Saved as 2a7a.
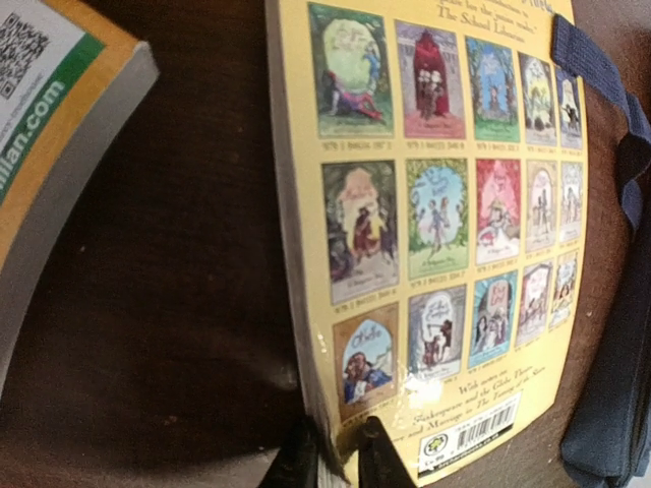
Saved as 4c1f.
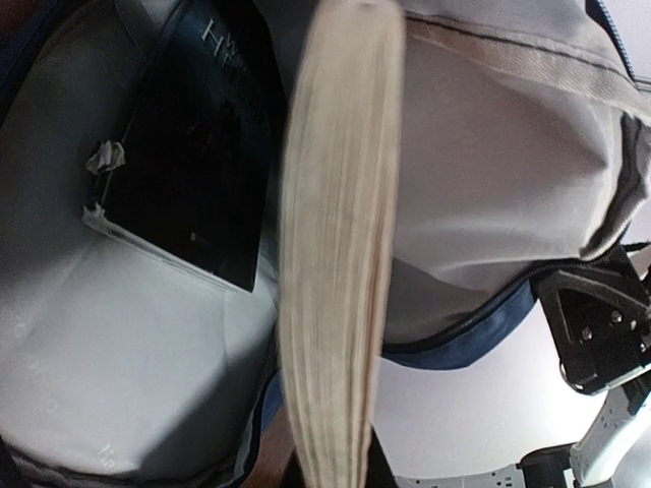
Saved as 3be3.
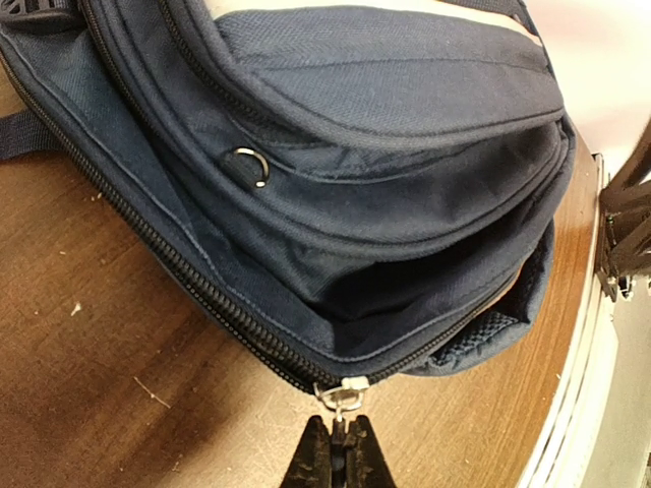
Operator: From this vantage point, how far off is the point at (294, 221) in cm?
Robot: The camera is 9.0 cm from the point at (294, 221).
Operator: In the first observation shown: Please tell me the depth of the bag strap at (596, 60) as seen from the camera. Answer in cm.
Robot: About 10.6 cm from the camera.
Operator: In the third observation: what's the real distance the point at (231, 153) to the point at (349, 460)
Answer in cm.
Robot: They're about 8.1 cm apart.
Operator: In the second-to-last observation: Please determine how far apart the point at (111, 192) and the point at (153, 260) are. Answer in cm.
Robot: The distance is about 5.6 cm.
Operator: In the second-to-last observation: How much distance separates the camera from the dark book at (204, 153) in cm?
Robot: It's roughly 19.4 cm from the lens.
